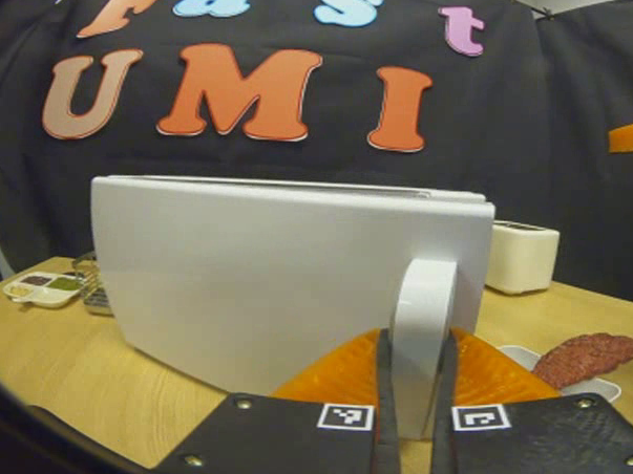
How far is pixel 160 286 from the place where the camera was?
227mm

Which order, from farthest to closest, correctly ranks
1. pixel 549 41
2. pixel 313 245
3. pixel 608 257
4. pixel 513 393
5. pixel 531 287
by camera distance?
pixel 549 41, pixel 608 257, pixel 531 287, pixel 313 245, pixel 513 393

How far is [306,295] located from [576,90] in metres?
1.25

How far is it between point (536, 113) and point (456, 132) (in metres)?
0.40

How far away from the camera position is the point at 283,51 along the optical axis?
0.76 metres

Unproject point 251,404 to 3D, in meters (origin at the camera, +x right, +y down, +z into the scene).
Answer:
(-0.022, 0.054, 0.085)

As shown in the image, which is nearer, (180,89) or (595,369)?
(595,369)

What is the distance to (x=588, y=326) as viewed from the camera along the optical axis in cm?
36.8

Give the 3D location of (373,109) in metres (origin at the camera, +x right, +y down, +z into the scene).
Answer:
(0.141, -0.391, 0.838)

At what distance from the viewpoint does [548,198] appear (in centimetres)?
99.7

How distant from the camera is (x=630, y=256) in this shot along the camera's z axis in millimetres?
631

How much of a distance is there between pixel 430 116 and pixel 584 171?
1.834ft

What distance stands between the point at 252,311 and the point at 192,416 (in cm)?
13.4

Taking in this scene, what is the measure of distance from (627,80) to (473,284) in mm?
1086

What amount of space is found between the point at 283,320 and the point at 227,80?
0.78 metres

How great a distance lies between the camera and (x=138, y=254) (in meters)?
0.23

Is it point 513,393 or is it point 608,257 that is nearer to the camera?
point 513,393

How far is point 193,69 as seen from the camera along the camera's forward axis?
728mm

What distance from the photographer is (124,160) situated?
75.9 cm

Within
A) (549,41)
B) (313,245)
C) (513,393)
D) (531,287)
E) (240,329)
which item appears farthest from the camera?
(549,41)

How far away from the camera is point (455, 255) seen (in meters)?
0.14

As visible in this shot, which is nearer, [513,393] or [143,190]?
[513,393]

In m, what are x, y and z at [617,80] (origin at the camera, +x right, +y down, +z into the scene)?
(0.901, -0.547, 0.609)
